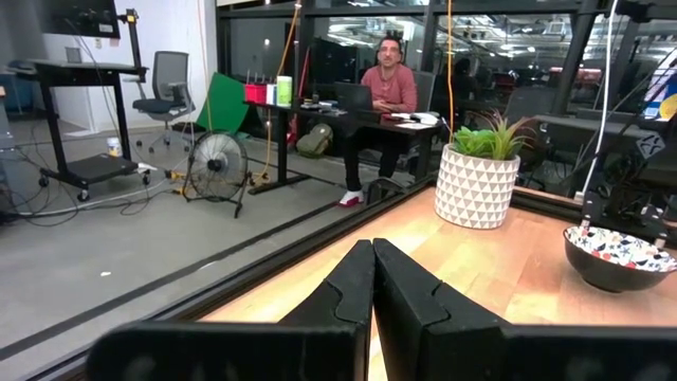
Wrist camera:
[INFO] depth to the point at <473, 165> (cm): 57
[INFO] depth to the point at <345, 88> (cm): 242
[INFO] depth to the point at <14, 265> (cm): 173
[INFO] depth to the point at <166, 173> (cm): 309
[INFO] depth to the point at <170, 209> (cm): 249
